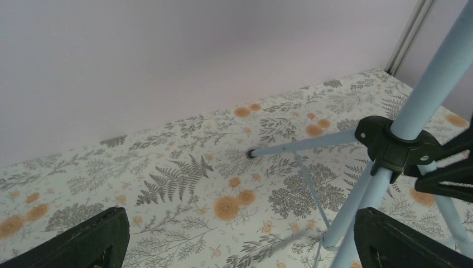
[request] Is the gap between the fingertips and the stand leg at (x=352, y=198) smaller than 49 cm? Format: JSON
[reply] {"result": true}
